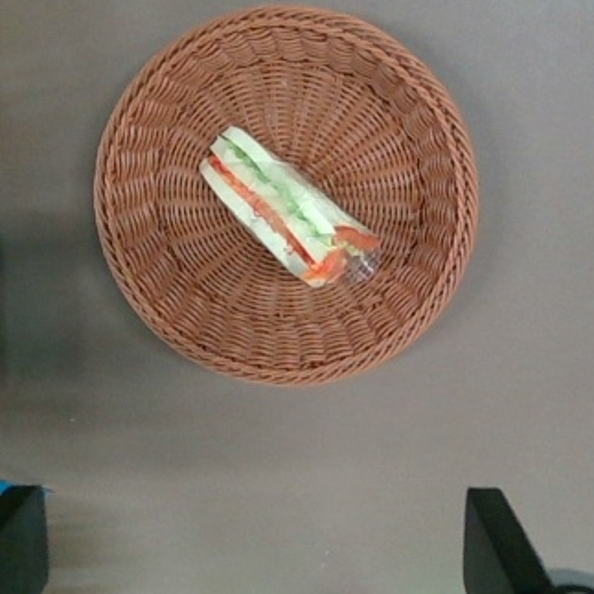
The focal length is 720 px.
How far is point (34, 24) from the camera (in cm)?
56.9
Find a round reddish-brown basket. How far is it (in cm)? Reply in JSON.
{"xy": [182, 319], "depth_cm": 59.0}
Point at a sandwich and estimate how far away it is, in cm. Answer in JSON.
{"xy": [287, 205], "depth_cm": 50.1}
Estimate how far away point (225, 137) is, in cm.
55.0
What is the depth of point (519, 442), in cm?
65.4
